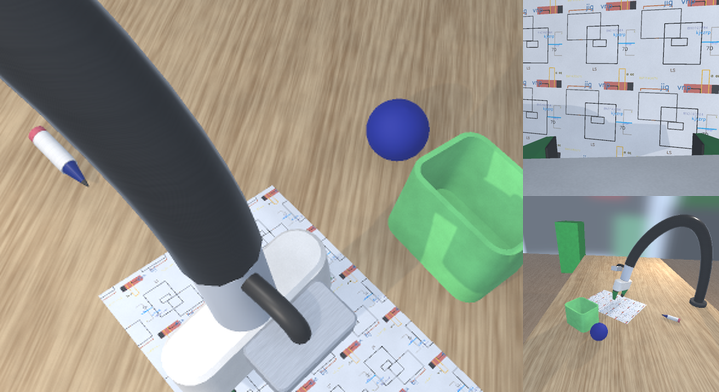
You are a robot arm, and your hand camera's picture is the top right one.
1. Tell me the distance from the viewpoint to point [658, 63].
0.159 metres
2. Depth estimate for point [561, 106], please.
0.180 metres
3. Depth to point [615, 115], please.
0.169 metres
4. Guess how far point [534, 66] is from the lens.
0.184 metres
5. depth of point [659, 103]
0.160 metres
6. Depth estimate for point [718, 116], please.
0.150 metres
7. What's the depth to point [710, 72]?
0.150 metres
